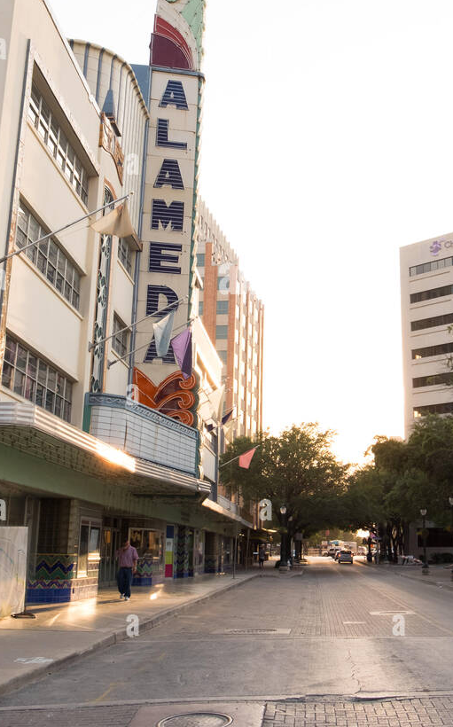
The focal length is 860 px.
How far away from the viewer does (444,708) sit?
29.3 feet

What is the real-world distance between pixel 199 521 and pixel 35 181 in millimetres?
28515

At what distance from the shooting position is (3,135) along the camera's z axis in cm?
1883

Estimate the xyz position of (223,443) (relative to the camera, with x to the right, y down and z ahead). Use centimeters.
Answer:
(-20, 673, 7288)

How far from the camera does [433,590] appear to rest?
119 feet

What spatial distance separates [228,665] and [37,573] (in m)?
12.0

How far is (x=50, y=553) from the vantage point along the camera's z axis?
23589 millimetres

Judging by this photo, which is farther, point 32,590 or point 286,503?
point 286,503

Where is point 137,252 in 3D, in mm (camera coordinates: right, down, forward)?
(-3437, -4336, 33340)

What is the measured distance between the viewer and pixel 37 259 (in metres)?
21.8

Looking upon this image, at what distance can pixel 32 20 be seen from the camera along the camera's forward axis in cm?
2046

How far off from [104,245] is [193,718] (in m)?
20.6

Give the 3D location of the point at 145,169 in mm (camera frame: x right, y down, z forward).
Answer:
(-3243, -7803, 34351)

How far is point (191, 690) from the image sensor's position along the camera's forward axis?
34.0 ft

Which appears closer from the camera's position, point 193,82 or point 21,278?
point 21,278

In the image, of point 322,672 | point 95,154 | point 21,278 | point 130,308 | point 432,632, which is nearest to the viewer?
point 322,672

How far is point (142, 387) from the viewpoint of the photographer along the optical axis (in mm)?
33022

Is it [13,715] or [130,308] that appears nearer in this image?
[13,715]

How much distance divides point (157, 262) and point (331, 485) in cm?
3613

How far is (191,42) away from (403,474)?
3564 cm

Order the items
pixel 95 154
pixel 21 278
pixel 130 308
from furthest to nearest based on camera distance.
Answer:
1. pixel 130 308
2. pixel 95 154
3. pixel 21 278

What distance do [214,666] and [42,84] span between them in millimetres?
14962

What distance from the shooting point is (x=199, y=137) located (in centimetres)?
3558
